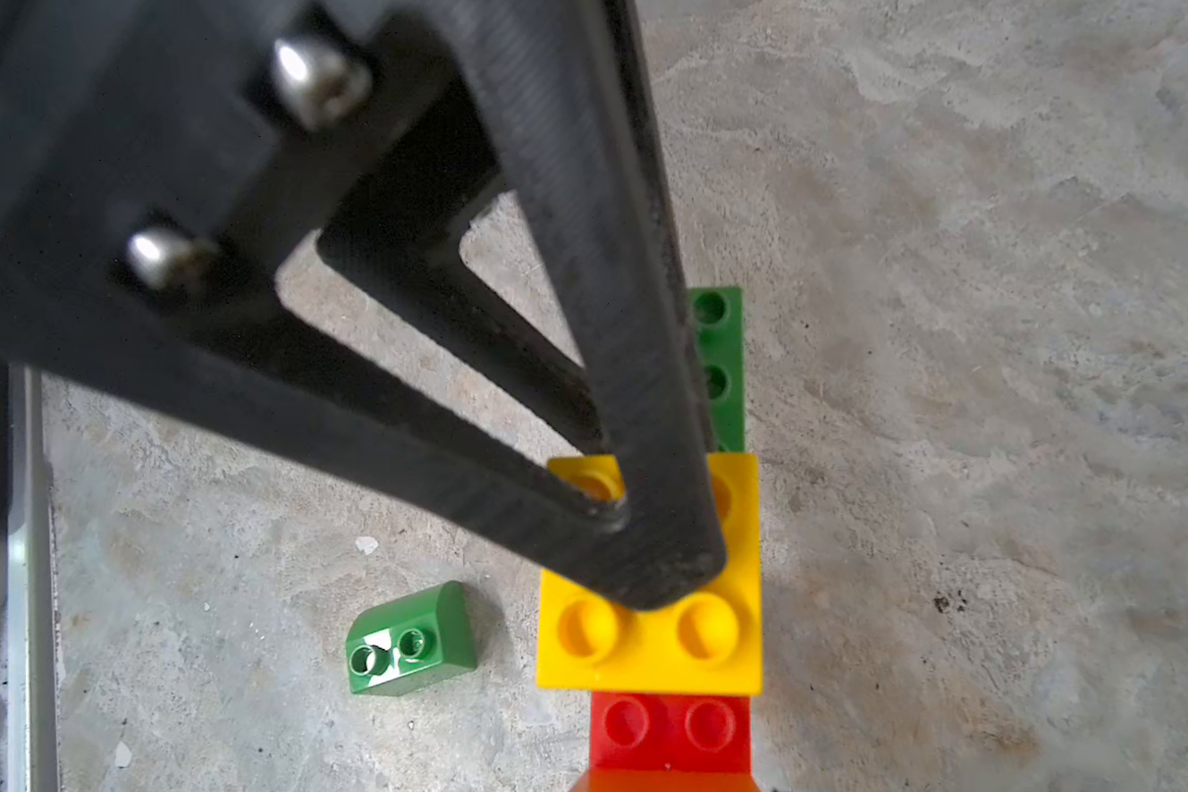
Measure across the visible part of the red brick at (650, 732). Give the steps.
Actual size ≈ 2.5 cm
Edges: (591, 731), (750, 736)
Size in the image = √((750 − 591)² + (736 − 731)²) = 159 px
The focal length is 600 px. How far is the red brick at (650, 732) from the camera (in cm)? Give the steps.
Distance = focal length × actual size / size in the image = 600 × 2.5 / 159 = 9.4 cm
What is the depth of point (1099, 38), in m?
0.294
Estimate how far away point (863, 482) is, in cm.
23.3
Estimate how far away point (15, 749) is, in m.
0.230
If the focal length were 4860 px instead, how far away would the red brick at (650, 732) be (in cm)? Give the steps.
Distance = focal length × actual size / size in the image = 4860 × 2.5 / 159 = 76.4 cm
